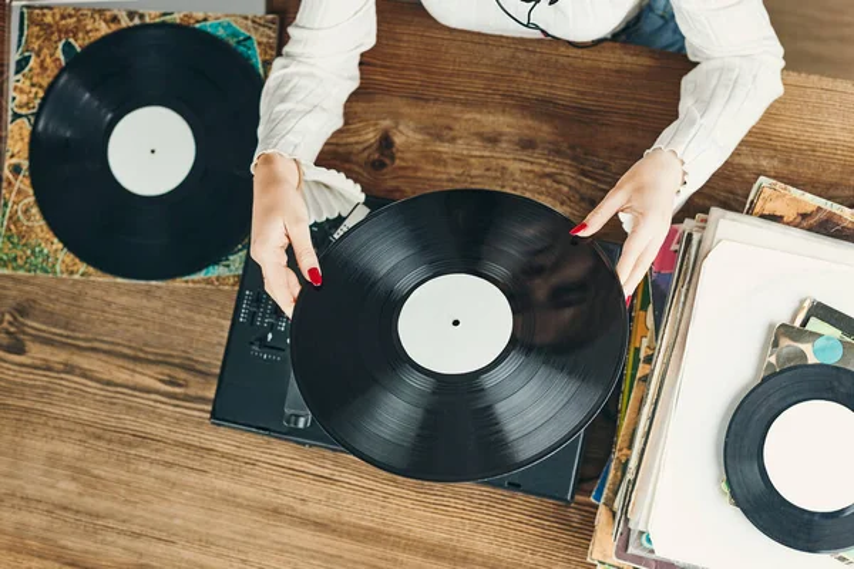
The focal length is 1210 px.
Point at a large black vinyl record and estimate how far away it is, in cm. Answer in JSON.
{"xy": [460, 336], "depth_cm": 110.6}
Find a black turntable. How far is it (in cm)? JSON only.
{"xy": [282, 400], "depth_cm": 130.0}
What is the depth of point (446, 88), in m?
1.342
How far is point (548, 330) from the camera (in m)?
1.086
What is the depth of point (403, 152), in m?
1.343
